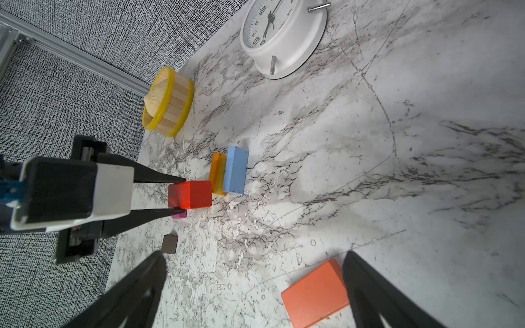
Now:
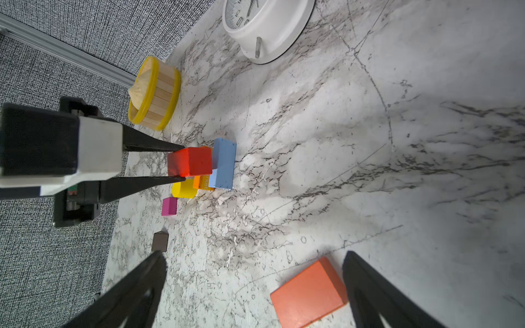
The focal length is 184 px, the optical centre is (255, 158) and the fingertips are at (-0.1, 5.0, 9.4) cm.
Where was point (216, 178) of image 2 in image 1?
[229, 184]
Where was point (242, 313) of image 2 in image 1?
[252, 313]
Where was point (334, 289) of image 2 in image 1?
[342, 288]
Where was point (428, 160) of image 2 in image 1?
[429, 171]
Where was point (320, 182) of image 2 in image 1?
[329, 190]
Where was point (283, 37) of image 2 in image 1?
[296, 57]
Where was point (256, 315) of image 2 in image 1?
[266, 314]
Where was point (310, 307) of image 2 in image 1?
[319, 306]
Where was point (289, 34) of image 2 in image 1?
[302, 54]
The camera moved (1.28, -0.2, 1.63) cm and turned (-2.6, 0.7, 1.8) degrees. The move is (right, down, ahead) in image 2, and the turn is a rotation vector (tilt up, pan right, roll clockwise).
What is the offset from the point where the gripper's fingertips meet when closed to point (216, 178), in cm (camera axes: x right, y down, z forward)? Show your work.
In image 1: (229, 184)
Lens distortion: small
With the camera's turn undone = (229, 184) rotated by (2.6, -0.7, -1.8) degrees = (228, 176)
Shift in x = 228 - 216 = 12 px
Pixels from centre = 228 - 255 = -27 px
Depth = (focal length × move right - pixels from centre × move ahead) / shift = (184 × 1.28 - (-27) × 1.63) / 12 = (235.52 - (-44.01)) / 12 = 279.53 / 12 = 23.3 cm
Right of the camera = (x - centre x) × depth / focal length = (216 - 255) × 23.3 / 184 = -4.9 cm
Down from the camera = (y - centre y) × depth / focal length = (178 - 158) × 23.3 / 184 = 2.5 cm
From the fingertips = (right, down, depth) - fingertips = (-4.9, 2.5, 23.3) - (-0.1, 5.0, 9.4) = (-4.8, -2.5, 13.9) cm
Between the fingers? no
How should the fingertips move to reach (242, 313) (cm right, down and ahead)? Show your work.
In image 1: (252, 313)
Lens distortion: small
With the camera's turn undone = (252, 313) rotated by (2.6, -0.7, -1.8) degrees = (254, 299)
Shift in y = 299 - 313 = -14 px
Pixels from centre = 299 - 158 = 141 px
Depth = (focal length × move down - pixels from centre × move ahead) / shift = (184 × (-0.2) - 141 × 1.63) / (-14) = (-36.8 - 229.83) / (-14) = -266.63 / (-14) = 19.0 cm
Right of the camera ≈ -1.3 cm
Down from the camera ≈ 15.1 cm
From the fingertips = (right, down, depth) - fingertips = (-1.3, 15.1, 19.0) - (-0.1, 5.0, 9.4) = (-1.2, 10.1, 9.6) cm
Between the fingers? no
